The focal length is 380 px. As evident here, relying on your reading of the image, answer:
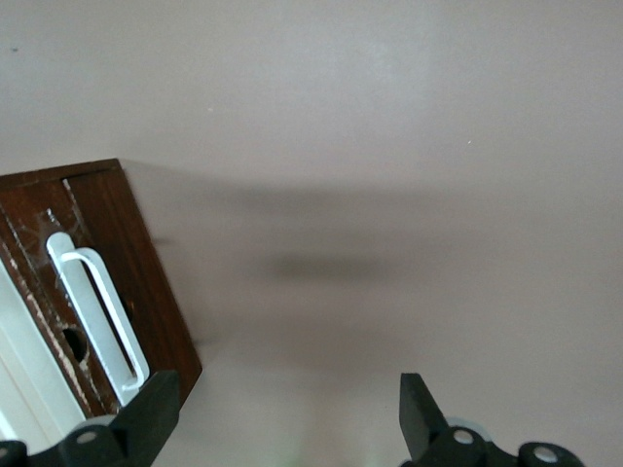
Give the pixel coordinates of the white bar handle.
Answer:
(96, 317)

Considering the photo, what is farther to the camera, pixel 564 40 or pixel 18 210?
pixel 564 40

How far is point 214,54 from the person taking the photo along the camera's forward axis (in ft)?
1.485

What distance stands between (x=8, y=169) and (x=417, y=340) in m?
0.632

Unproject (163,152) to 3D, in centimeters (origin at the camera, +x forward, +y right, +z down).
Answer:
(49.8, -20.1, -11.5)

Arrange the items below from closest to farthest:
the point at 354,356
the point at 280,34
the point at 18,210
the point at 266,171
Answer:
the point at 18,210 → the point at 280,34 → the point at 266,171 → the point at 354,356

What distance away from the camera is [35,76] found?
1.575ft

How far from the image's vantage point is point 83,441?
0.324 ft

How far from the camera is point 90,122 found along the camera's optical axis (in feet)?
1.619

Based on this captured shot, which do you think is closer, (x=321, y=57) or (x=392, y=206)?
(x=321, y=57)

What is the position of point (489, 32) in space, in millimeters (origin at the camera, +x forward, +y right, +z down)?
(420, 195, -232)

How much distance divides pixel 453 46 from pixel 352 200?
0.213m

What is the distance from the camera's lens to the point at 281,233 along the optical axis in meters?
0.522

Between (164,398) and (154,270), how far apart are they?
43.6cm

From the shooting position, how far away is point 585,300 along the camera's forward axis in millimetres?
516

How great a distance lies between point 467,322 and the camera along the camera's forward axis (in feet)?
1.781

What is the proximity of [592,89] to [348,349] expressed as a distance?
45.7cm

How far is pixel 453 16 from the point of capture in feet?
1.370
